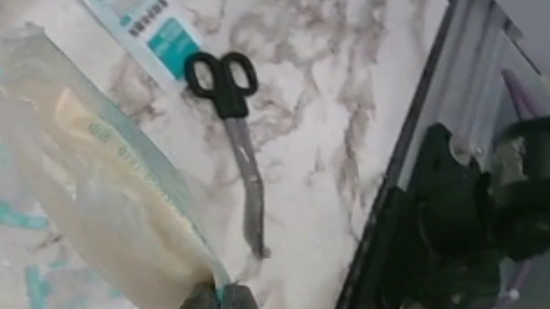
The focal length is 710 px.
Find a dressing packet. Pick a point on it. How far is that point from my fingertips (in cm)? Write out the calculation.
Where the fingertips would meet: pixel (223, 301), depth ~ 14.9 cm
Dressing packet: pixel (107, 188), depth ~ 14.1 cm
Ahead = object depth - fingertip depth = 14.1 - 14.9 = -0.8 cm
Right of the fingertips ~ -2.3 cm
Down from the fingertips ~ -2.3 cm
Distance = sqrt(ahead**2 + right**2 + down**2) = sqrt((-0.8)**2 + (-2.3)**2 + (-2.3)**2) = 3.3 cm
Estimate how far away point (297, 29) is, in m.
0.559
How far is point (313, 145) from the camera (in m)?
0.538
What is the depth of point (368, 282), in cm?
52.4
